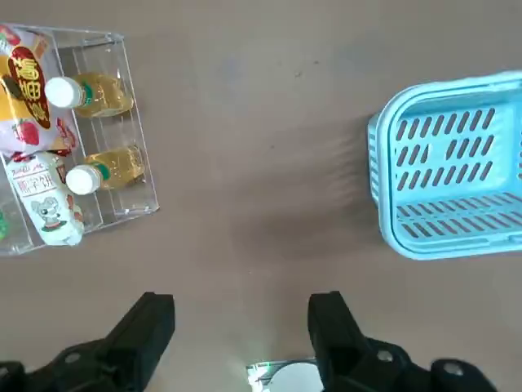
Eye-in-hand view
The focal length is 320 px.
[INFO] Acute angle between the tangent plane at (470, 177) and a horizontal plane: 1 degree
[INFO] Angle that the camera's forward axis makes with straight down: 14 degrees
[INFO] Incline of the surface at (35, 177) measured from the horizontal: 21 degrees
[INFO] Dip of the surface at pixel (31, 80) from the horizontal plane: 69 degrees
